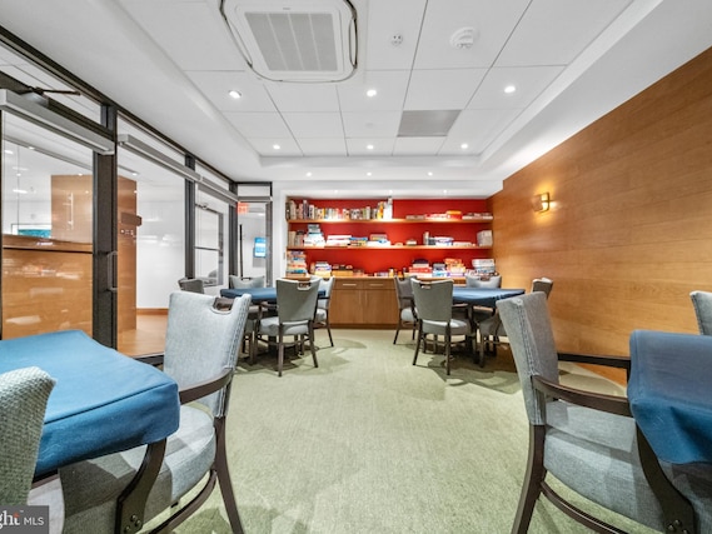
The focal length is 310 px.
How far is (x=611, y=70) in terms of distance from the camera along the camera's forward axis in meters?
2.46

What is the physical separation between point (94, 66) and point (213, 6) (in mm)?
1220

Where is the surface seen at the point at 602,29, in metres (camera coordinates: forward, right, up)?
(2.26, 1.85, 1.78)

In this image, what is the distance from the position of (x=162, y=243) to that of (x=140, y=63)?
5442 millimetres

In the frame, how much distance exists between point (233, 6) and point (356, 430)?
9.82ft

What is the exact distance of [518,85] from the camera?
3.01m

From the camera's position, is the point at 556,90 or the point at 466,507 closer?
the point at 466,507

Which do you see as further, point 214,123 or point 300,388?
point 214,123

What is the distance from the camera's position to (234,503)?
1219mm

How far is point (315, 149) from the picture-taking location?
470 centimetres

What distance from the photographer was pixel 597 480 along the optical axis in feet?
3.07

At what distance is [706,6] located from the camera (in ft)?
6.01

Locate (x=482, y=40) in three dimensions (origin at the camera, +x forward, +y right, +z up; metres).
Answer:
(2.41, 1.00, 1.78)

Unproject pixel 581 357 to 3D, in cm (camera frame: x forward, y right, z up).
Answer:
(140, 104, -41)

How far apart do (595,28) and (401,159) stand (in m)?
2.91

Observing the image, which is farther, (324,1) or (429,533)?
(324,1)

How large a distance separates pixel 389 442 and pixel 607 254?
2894mm

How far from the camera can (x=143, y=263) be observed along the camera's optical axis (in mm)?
7087

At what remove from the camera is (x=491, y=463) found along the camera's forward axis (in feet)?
5.87

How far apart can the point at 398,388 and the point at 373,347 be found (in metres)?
1.54

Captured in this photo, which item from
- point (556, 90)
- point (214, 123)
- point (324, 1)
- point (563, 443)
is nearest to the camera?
point (563, 443)

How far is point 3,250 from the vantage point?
2.27m

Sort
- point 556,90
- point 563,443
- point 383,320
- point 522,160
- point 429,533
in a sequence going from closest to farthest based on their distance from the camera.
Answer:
point 563,443
point 429,533
point 556,90
point 522,160
point 383,320
